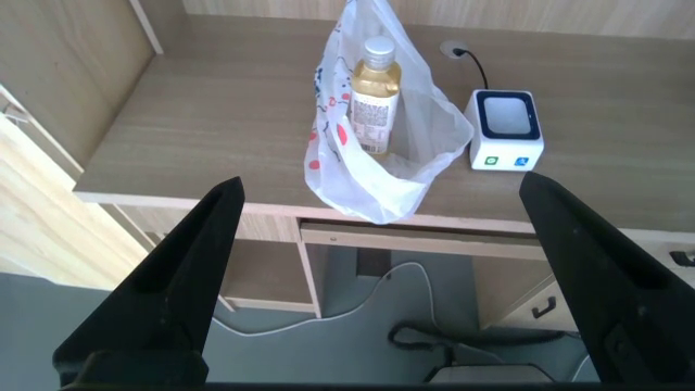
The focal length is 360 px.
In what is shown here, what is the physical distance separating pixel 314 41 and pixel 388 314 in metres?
0.761

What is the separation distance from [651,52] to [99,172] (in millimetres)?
977

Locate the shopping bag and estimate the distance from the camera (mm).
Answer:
(369, 163), 401 mm

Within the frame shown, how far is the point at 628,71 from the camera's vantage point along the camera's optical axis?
0.649 metres

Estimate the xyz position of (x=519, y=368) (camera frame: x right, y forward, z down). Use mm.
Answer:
(419, 866, 395)

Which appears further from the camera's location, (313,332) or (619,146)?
(313,332)

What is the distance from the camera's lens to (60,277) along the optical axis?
0.994 meters

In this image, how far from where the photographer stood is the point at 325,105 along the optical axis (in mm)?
472

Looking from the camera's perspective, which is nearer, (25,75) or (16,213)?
(25,75)

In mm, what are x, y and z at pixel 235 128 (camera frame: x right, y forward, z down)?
(-170, 559, -116)

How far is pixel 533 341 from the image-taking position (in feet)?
3.363

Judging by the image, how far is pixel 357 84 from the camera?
0.431 metres

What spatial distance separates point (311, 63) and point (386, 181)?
0.355 m

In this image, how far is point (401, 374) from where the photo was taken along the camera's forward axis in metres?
0.978

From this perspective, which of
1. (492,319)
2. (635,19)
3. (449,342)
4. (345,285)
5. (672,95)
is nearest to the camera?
(672,95)

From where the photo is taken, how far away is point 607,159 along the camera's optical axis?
1.748 feet

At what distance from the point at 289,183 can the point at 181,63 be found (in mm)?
345

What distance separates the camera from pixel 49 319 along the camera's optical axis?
108.1cm
